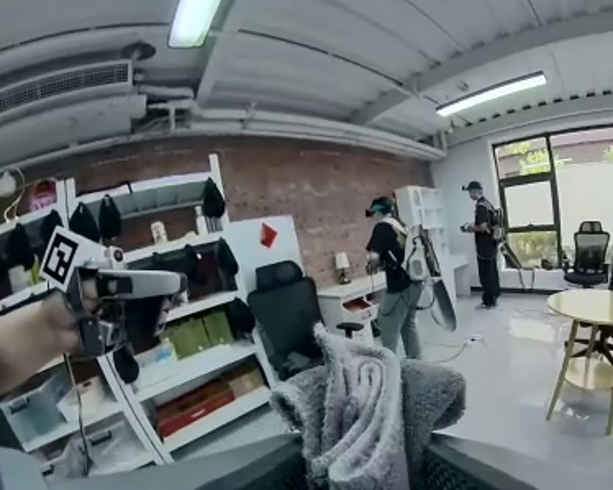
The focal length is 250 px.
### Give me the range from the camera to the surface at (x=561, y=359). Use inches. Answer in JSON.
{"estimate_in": 49.7}

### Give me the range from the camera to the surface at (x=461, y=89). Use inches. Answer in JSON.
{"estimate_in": 105.7}

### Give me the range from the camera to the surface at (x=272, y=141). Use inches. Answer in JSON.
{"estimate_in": 117.0}

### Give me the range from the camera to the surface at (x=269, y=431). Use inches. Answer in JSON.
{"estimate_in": 61.3}

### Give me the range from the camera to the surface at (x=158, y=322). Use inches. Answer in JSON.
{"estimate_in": 10.9}

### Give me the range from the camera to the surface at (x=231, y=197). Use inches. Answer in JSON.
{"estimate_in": 103.9}

